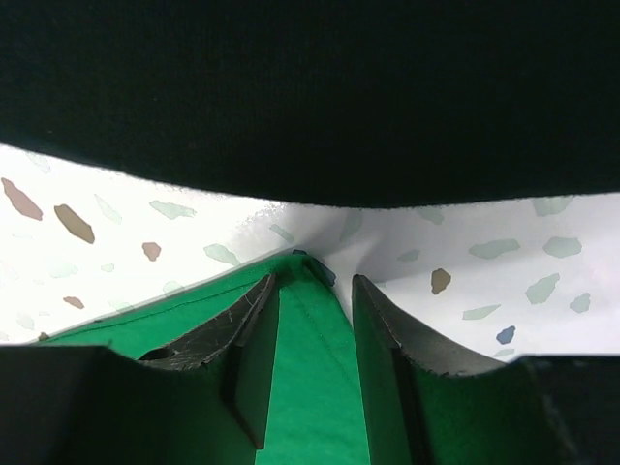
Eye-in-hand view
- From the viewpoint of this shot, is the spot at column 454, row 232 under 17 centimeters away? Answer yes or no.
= Yes
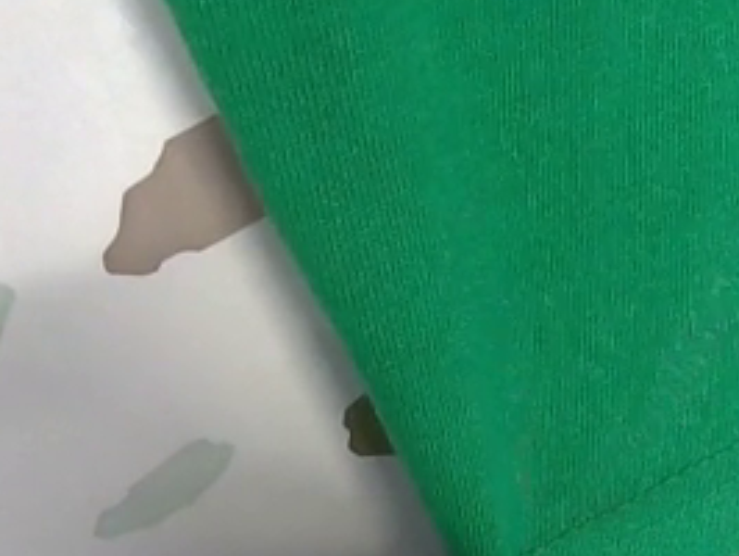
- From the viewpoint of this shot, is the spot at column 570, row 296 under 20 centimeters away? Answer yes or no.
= Yes
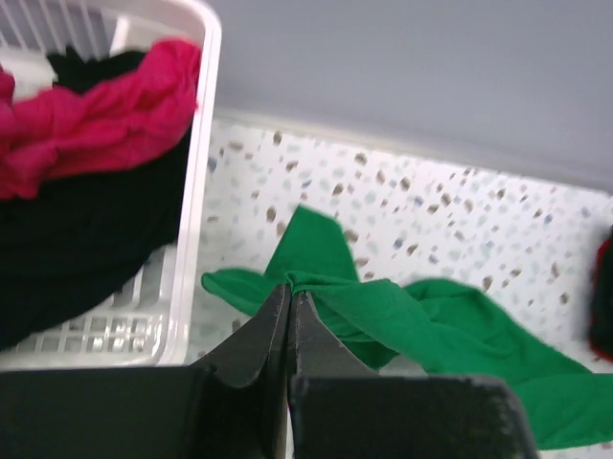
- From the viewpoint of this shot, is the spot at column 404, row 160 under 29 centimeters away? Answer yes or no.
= No
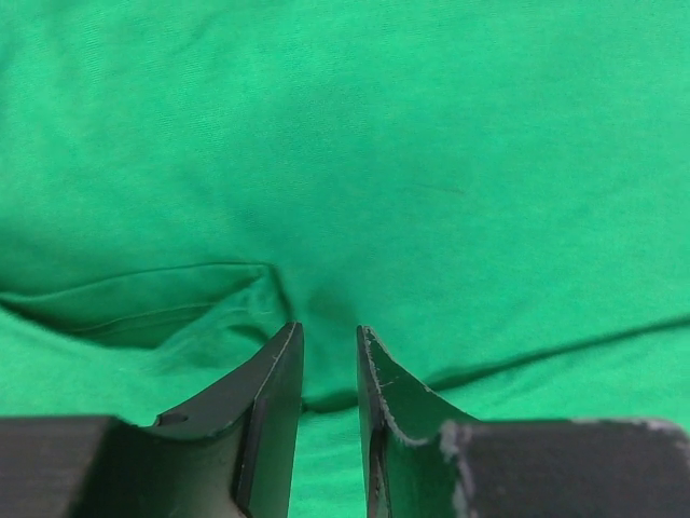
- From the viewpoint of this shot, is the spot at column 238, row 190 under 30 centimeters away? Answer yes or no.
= Yes
